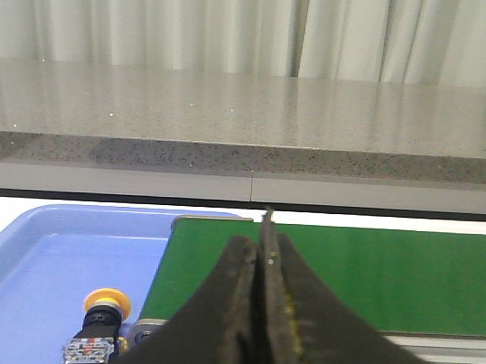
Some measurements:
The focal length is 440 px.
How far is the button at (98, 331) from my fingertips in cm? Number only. 27.2
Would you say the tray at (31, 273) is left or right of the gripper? left
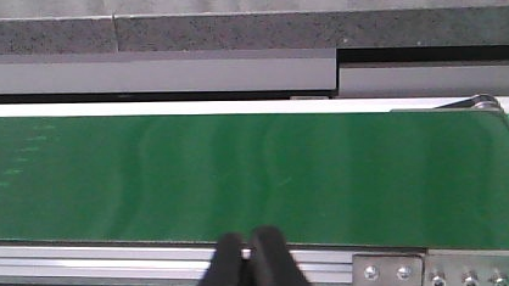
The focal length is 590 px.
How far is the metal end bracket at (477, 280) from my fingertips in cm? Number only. 20.9
